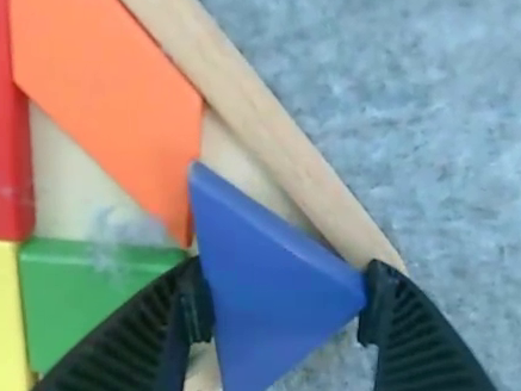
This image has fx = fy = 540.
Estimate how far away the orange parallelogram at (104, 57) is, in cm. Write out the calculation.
Actual size ≈ 2.5 cm
Opposite edges: (45, 111), (140, 26)
Apparent size = √((140 − 45)² + (111 − 26)²) = 127 px
Depth = focal length × actual size / apparent size = 540 × 2.5 / 127 = 10.6 cm
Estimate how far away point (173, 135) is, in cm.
10.6
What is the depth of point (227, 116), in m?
0.106
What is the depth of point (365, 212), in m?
0.120
